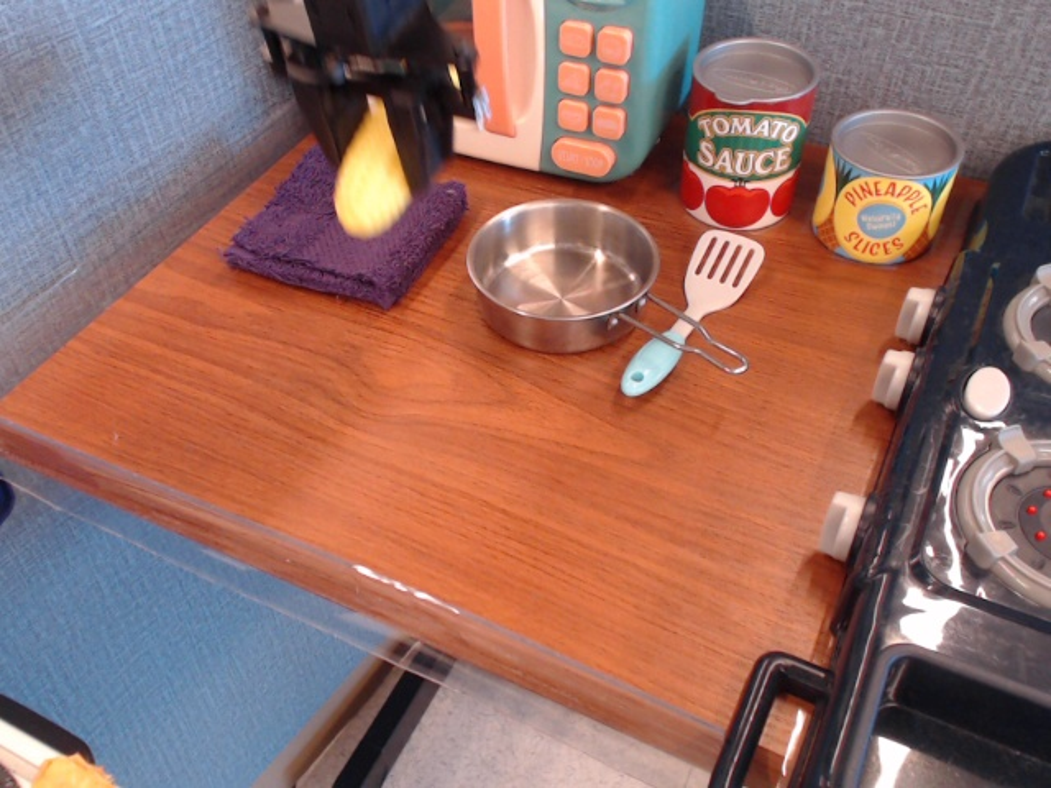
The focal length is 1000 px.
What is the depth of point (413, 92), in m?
0.379
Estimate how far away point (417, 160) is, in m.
0.402
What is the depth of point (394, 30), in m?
0.378
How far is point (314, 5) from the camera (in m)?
0.366
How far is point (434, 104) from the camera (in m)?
0.386
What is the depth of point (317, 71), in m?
0.400
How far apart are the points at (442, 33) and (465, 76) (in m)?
0.021
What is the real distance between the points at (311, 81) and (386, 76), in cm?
3.1
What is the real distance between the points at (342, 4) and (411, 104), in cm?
4.3
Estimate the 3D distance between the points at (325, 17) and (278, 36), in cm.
4.7
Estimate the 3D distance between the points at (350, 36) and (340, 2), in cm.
1.4
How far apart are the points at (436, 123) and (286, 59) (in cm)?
7.0
